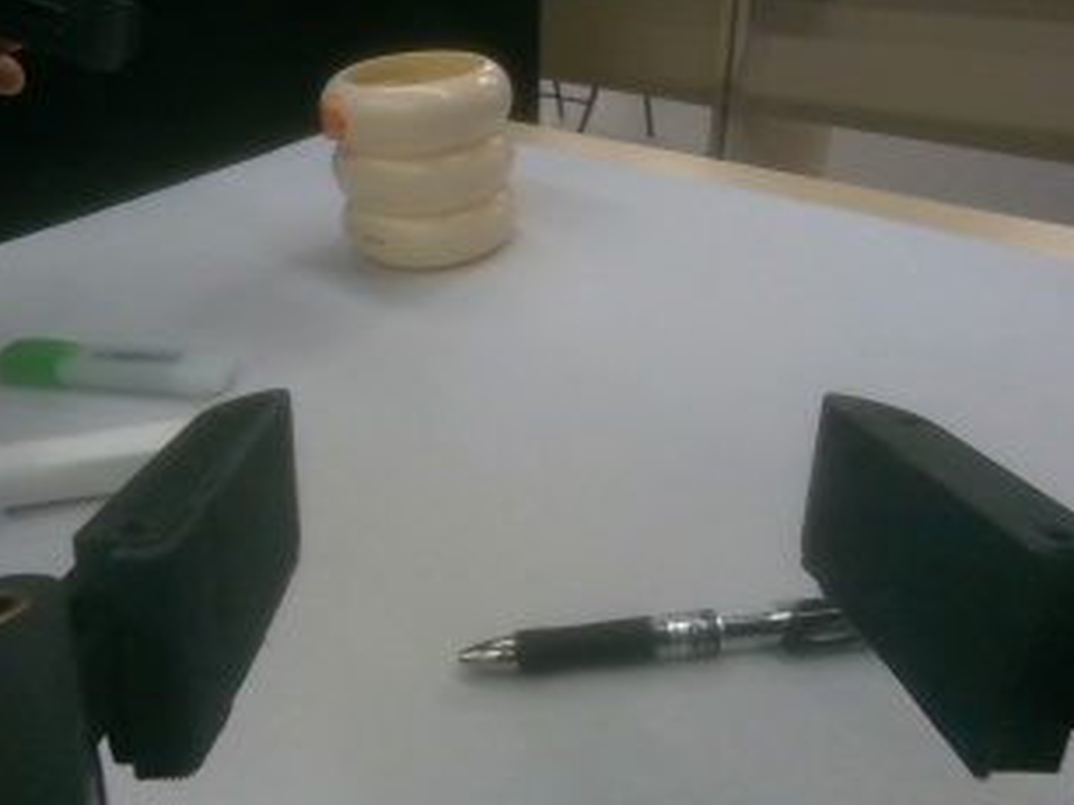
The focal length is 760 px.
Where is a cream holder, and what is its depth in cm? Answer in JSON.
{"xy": [414, 110], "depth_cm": 37.5}
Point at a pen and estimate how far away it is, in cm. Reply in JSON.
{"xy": [806, 624], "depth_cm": 21.2}
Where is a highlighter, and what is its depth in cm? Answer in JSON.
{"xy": [36, 362], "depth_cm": 35.6}
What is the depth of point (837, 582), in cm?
8.9
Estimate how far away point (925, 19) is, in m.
1.427
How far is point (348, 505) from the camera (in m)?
0.278
